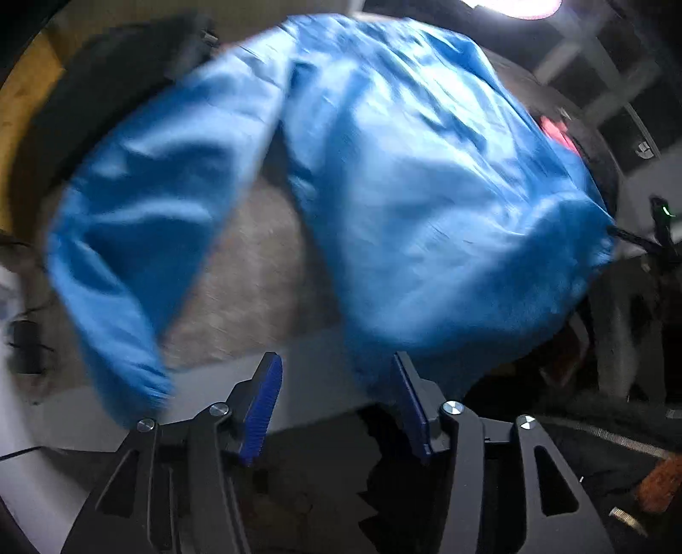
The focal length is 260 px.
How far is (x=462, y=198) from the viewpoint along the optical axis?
23.0 centimetres

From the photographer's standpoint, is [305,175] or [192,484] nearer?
[192,484]

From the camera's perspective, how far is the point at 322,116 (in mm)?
239

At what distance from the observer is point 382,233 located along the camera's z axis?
208 mm

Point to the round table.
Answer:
[255,272]

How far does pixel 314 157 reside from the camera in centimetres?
23.1

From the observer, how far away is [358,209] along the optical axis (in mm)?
211

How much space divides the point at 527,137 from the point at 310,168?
0.437 metres

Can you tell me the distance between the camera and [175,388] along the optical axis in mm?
176

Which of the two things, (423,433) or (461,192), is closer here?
(423,433)

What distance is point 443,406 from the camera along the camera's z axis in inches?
2.86

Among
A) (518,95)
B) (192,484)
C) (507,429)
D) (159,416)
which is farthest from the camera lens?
(518,95)

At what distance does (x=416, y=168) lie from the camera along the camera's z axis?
0.737 feet

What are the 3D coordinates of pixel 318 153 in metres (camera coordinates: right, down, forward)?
(-0.020, -0.130, 0.232)

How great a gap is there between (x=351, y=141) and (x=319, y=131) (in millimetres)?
39

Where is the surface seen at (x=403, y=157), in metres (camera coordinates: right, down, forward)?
(0.062, -0.124, 0.225)

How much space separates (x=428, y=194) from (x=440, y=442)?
21.2 centimetres

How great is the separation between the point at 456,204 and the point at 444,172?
3.6 centimetres
